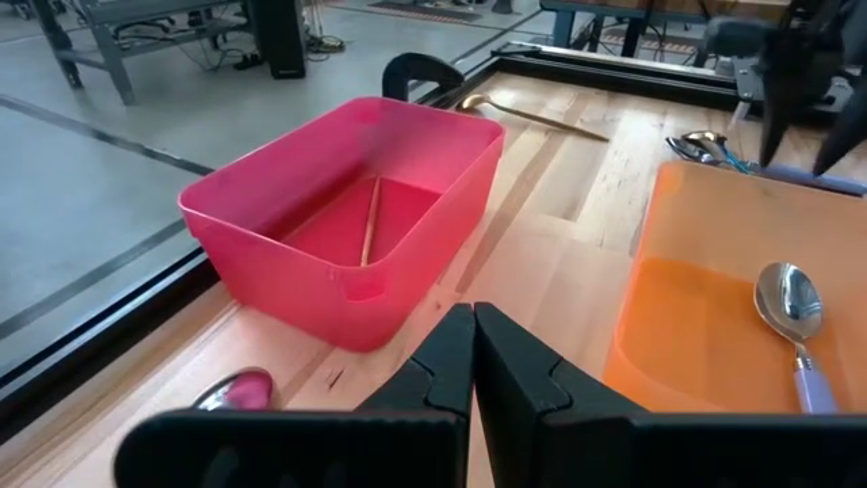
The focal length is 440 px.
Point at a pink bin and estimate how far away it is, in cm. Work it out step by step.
Pixel: (275, 209)
Endpoints: (232, 292), (500, 154)
Size in pixels = √((500 − 232)² + (292 − 154)²) = 301 px
True size ≈ 18.8 cm
Depth = focal length × true size / size in pixels = 440 × 18.8 / 301 = 27.5 cm
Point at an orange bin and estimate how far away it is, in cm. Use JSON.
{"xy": [699, 358], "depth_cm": 23.5}
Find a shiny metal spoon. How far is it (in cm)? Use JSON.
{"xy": [783, 296], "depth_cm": 25.4}
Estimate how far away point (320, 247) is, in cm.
29.7
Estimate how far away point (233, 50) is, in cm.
358.5
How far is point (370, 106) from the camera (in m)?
0.346
